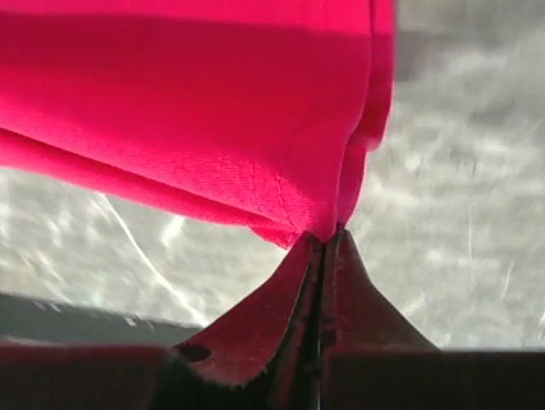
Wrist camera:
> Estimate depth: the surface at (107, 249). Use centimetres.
Approx. 33.0 centimetres
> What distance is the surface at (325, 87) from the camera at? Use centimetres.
Approx. 17.7 centimetres
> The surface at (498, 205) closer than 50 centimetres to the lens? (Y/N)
Y
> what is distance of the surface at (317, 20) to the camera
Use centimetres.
Approx. 16.3 centimetres
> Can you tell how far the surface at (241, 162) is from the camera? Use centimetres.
Approx. 19.5 centimetres
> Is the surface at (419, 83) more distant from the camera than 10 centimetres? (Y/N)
Y
